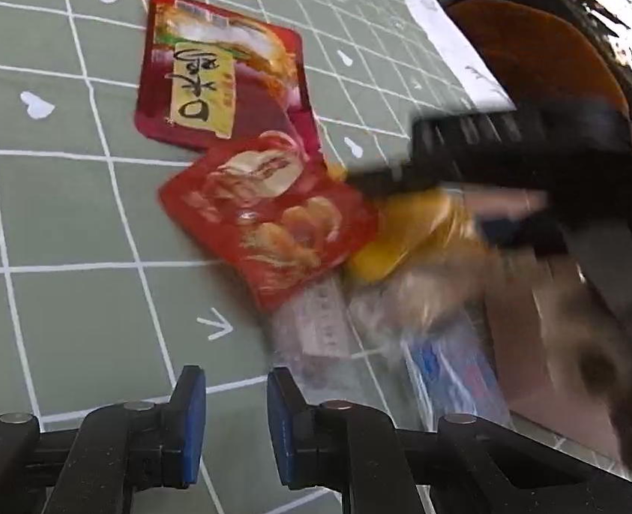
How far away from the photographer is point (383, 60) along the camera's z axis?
467 mm

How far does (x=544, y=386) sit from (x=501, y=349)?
38 millimetres

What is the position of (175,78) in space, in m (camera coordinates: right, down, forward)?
(-0.066, -0.086, 0.254)

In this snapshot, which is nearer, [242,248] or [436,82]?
[242,248]

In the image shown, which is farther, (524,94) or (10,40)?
(524,94)

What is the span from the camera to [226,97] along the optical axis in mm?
261

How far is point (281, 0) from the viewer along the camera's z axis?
0.398 meters

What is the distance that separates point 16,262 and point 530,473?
6.30 inches

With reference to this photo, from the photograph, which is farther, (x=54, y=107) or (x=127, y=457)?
(x=54, y=107)

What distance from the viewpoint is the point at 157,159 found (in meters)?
0.231

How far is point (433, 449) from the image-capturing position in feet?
0.310

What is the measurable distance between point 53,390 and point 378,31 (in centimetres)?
44.9

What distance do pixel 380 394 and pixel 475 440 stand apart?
161 millimetres

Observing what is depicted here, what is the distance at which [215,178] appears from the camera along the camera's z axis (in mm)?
225

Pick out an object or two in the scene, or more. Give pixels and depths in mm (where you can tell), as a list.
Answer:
- clear packet (316, 329)
- dark red packet (220, 79): 265 mm
- red chip packet (277, 216): 221 mm
- green checked cloth (52, 216): 183 mm
- brown chair (530, 58): 1085 mm
- yellow packet (411, 230)

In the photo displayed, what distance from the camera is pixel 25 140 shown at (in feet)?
0.622

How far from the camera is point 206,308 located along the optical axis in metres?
0.209

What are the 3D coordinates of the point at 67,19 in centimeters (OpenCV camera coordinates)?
(-12.0, -11.8, 24.0)
